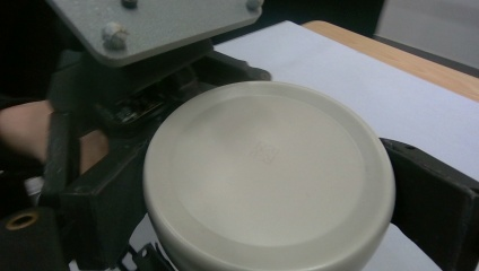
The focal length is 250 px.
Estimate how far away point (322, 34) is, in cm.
54.2
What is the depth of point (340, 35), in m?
0.53
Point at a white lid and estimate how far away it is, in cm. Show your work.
Position in the image: (270, 178)
Edges: (145, 176), (392, 176)
Size in the image = 392 - 145 = 247 px
Actual size: about 7.7 cm
Depth = focal length * actual size / size in the image = 250 * 7.7 / 247 = 7.8 cm
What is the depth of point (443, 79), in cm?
39.8
